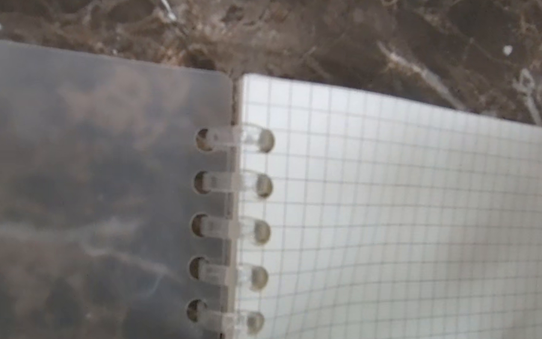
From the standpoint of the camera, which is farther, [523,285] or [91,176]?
[523,285]

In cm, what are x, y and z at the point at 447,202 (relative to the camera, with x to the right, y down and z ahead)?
(5.4, 1.0, 13.3)

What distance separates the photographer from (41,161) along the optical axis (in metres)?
0.084

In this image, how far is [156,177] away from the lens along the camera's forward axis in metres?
0.096

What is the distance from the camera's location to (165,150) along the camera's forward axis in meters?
0.097

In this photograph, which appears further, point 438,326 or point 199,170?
point 438,326

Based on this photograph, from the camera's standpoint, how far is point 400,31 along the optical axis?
136mm

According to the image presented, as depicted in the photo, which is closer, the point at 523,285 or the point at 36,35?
the point at 36,35

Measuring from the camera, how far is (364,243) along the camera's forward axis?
0.387 ft

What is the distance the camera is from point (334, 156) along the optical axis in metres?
0.116

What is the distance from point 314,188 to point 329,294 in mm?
27

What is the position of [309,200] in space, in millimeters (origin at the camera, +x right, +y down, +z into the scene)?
(10, 8, 111)

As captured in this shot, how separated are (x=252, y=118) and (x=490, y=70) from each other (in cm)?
9.4

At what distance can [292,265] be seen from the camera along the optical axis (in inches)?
4.21

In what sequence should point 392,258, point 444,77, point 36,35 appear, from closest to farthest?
point 36,35, point 392,258, point 444,77

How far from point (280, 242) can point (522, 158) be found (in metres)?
0.099

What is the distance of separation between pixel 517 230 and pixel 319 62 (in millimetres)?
89

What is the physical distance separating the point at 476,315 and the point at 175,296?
0.321ft

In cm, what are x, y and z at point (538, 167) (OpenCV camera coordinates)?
(9.4, 0.0, 15.7)

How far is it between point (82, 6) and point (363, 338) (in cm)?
10.8

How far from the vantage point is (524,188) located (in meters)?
0.152

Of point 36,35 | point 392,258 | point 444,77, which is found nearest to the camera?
point 36,35

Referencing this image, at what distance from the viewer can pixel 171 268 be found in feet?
0.311
